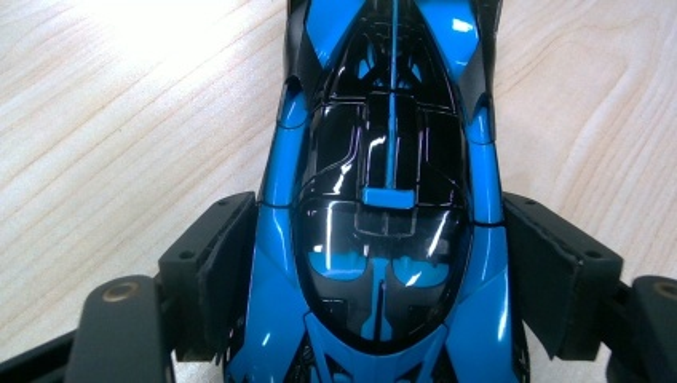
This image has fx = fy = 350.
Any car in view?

yes

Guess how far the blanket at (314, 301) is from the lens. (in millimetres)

no blanket in this image

